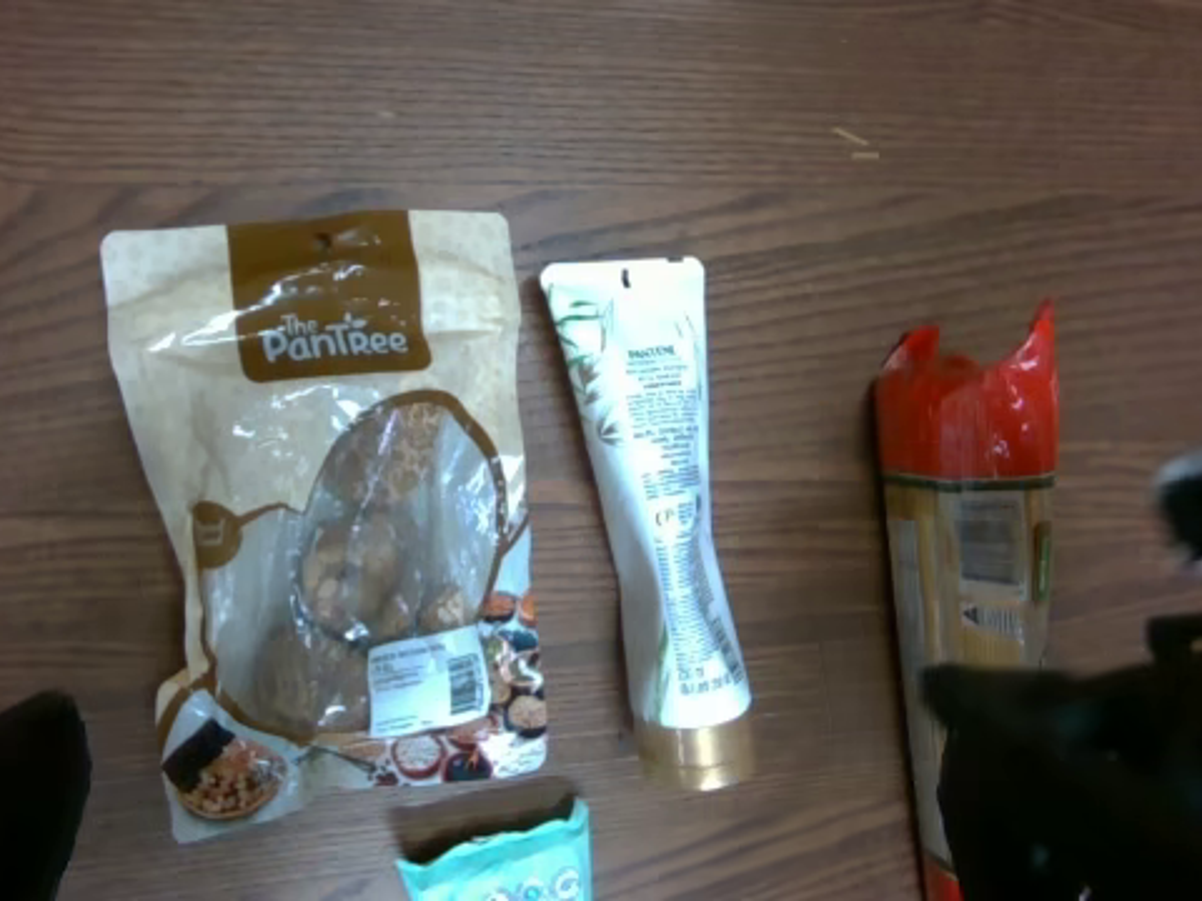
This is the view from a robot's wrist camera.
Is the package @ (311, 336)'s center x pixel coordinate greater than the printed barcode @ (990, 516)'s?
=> No
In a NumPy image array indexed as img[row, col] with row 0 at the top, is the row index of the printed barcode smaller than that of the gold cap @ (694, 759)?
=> Yes
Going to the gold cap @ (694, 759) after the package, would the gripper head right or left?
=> Right
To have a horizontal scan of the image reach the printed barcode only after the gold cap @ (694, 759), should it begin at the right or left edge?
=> Left
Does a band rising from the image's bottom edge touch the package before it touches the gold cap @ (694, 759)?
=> No
